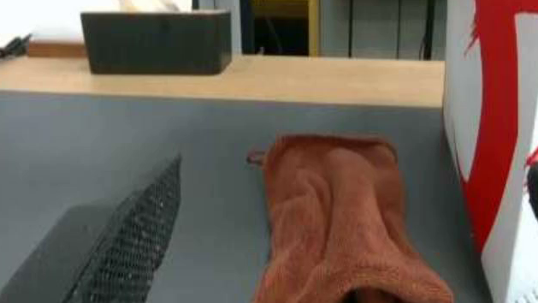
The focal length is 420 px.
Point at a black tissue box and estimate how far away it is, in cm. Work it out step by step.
Position in the image: (127, 44)
Endpoints: (85, 42), (230, 42)
Size in the image = 230 - 85 = 145 px
Physical size ~ 24.5 cm
Depth = focal length * physical size / size in the image = 420 * 24.5 / 145 = 71.0 cm
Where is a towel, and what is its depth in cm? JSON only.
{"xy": [334, 195], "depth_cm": 28.4}
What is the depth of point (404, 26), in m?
2.579
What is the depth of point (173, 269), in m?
0.273
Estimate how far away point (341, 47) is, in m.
2.723
